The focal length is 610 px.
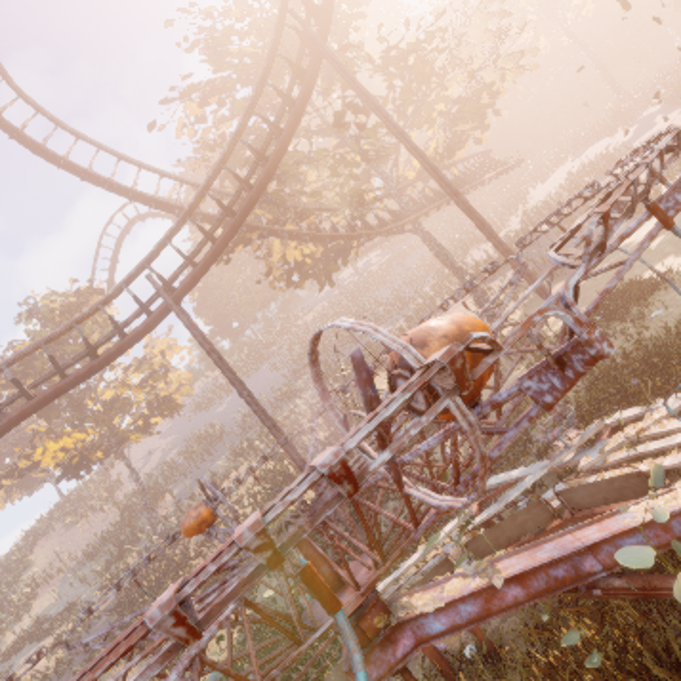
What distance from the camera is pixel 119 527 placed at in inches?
1795

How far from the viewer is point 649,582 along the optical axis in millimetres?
6417

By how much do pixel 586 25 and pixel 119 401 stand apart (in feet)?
235

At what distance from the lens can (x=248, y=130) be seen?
90.8 ft

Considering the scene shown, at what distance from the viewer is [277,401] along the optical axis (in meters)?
47.6

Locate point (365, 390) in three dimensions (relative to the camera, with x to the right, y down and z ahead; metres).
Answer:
(0.10, 0.20, 2.68)

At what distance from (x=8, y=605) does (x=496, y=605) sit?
5244cm

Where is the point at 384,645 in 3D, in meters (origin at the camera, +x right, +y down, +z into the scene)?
(0.41, 2.92, 6.24)

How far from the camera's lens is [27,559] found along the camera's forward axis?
54.7 meters

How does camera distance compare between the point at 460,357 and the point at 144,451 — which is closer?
the point at 460,357

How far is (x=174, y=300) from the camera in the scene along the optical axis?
53.9 ft

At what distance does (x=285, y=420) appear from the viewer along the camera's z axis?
41.7 metres

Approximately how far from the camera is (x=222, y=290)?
2651 inches

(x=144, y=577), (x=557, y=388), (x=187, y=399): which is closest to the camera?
(x=557, y=388)

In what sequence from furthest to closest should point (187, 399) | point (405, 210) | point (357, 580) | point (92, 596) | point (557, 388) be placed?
point (187, 399), point (92, 596), point (405, 210), point (357, 580), point (557, 388)

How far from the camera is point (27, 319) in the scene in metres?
34.2

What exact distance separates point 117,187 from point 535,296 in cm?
1872

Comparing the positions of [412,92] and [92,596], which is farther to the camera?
[92,596]

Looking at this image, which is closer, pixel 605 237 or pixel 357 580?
pixel 605 237

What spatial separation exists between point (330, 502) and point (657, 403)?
30.2ft

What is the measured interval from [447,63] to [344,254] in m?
9.84

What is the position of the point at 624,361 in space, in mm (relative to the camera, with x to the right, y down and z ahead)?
(6081, 394, 13315)

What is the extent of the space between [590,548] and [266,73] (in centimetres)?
1376
